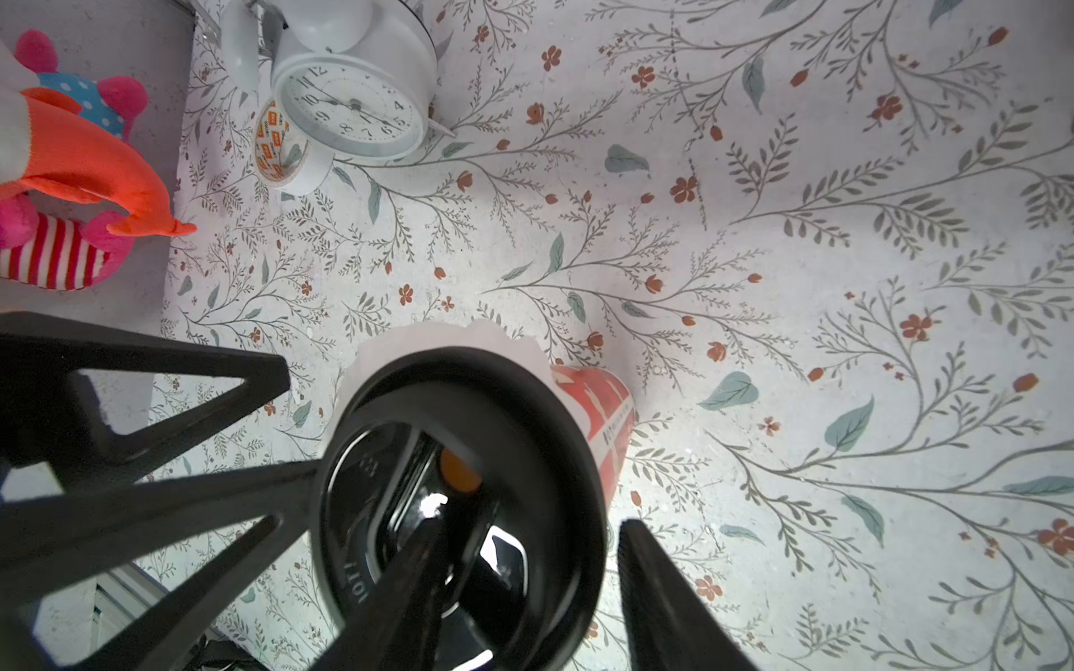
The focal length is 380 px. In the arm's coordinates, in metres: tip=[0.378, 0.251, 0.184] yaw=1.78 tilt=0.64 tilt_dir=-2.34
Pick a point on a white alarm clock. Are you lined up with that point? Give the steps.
White alarm clock: at (352, 54)
Spot straight below the gripper: (535, 542)
Offset right in the picture ≈ -0.149 m
Offset up in the picture ≈ 0.212 m
Picture right, in the arm's axes = (cos(yaw), sin(yaw)) = (cos(1.78), sin(1.78)) = (-0.208, 0.978)
Picture up, in the arm's axes = (-sin(yaw), cos(yaw)) = (-0.978, -0.208)
Move = offset right * picture right + offset up * picture up = -0.149 * (-0.208, 0.978) + 0.212 * (-0.978, -0.208) = (-0.176, -0.190) m
Goal = tip + move = (0.378, 0.251) + (-0.176, -0.190) = (0.202, 0.061) m
Length of the move = sqrt((-0.176)^2 + (-0.190)^2) = 0.259 m
Lined up (within 0.02 m)? 0.259 >= 0.02, so no
